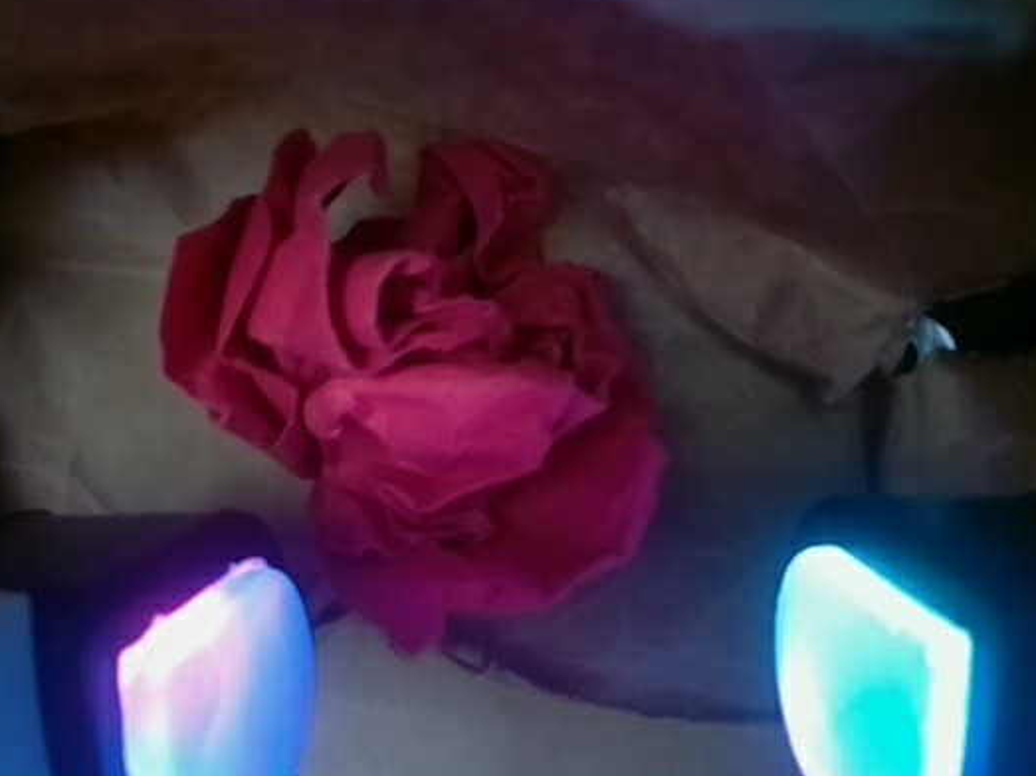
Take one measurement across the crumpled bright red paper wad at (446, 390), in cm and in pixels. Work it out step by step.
True size ≈ 5.8 cm
Edges: (270, 165), (592, 577)
Apparent size = √((592 - 270)² + (577 - 165)²) = 523 px
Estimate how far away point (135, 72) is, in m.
0.081
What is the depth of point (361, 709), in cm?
9.0
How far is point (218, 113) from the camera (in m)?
0.102
